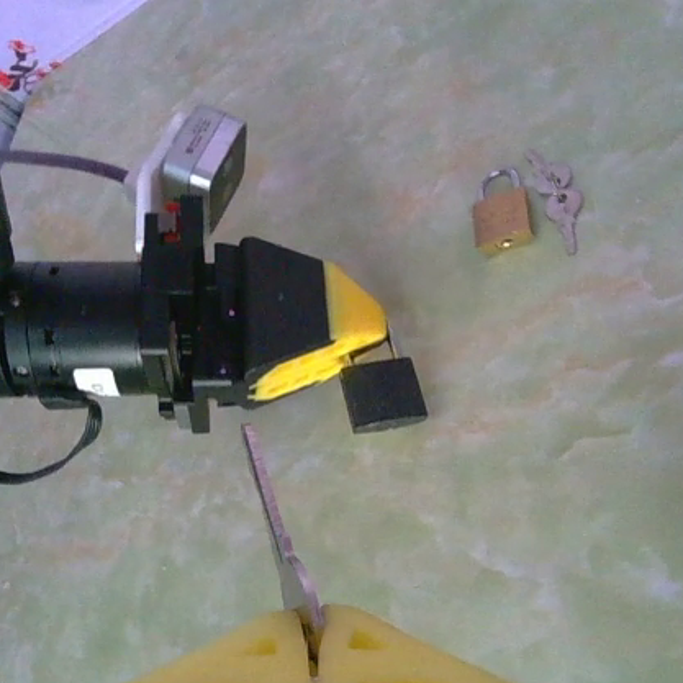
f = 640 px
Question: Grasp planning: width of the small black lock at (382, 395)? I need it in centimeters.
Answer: 3.3 cm

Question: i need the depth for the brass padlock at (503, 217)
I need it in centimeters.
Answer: 28.2 cm

